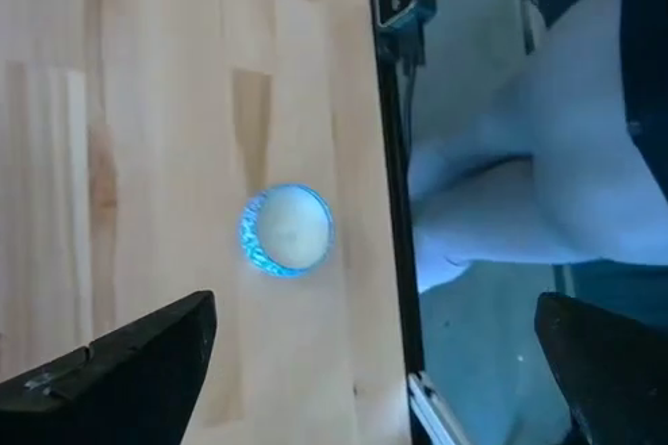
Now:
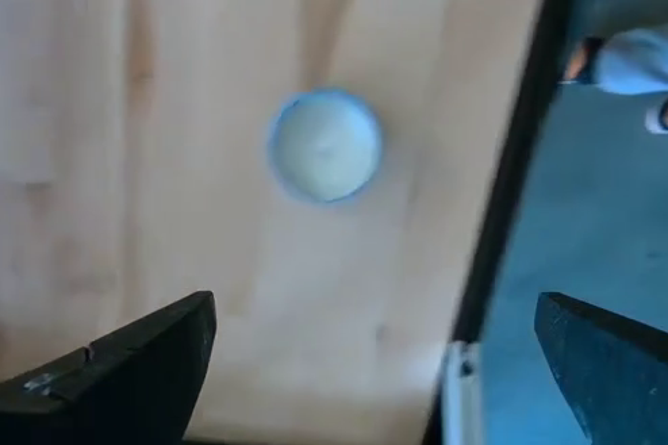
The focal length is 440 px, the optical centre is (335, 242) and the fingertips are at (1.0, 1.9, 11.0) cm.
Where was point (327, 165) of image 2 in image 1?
[294, 243]
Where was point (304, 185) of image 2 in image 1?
[283, 262]
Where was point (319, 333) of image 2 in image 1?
[307, 408]
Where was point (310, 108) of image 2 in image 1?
[275, 200]
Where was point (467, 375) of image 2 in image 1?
[431, 395]
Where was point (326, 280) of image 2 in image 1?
[301, 354]
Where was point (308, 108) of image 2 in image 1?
[274, 200]
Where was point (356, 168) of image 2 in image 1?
[317, 242]
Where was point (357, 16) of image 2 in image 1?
[278, 131]
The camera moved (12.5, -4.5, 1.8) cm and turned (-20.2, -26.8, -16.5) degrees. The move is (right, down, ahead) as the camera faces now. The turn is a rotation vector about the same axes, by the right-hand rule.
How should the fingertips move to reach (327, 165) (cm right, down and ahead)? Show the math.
Same point in image 1: (294, 243)
Lens distortion: small
Corrected for the turn = (294, 243) rotated by (20.2, 26.8, 16.5) degrees = (539, 94)
Disparity in x = 539 - 327 = 212 px
Pixels from centre = 539 - 335 = 204 px
Depth = (focal length * move right - pixels from centre * move ahead) / disparity = (440 * 12.5 - 204 * 1.8) / 212 = (5500 - 367.2) / 212 = 5132.8 / 212 = 24.2 cm
Right of the camera = (x - centre x) * depth / focal length = (327 - 335) * 24.2 / 440 = -0.4 cm
Down from the camera = (y - centre y) * depth / focal length = (165 - 242) * 24.2 / 440 = -4.2 cm
Offset = (right, down, depth) - fingertips = (-0.4, -4.2, 24.2) - (1.0, 1.9, 11.0) = (-1.4, -6.1, 13.2) cm
Is that point where the fingertips would close? no
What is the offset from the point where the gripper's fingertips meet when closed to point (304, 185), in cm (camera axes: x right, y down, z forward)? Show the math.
Same point in image 1: (283, 262)
Lens distortion: small
Corrected for the turn = (283, 262) rotated by (20.2, 26.8, 16.5) degrees = (519, 113)
Disparity in x = 519 - 304 = 215 px
Pixels from centre = 519 - 335 = 184 px
Depth = (focal length * move right - pixels from centre * move ahead) / disparity = (440 * 12.5 - 184 * 1.8) / 215 = (5500 - 331.2) / 215 = 5168.8 / 215 = 24.0 cm
Right of the camera = (x - centre x) * depth / focal length = (304 - 335) * 24.0 / 440 = -1.7 cm
Down from the camera = (y - centre y) * depth / focal length = (185 - 242) * 24.0 / 440 = -3.1 cm
Offset = (right, down, depth) - fingertips = (-1.7, -3.1, 24.0) - (1.0, 1.9, 11.0) = (-2.7, -5.0, 13.0) cm
Is that point where the fingertips would close? no
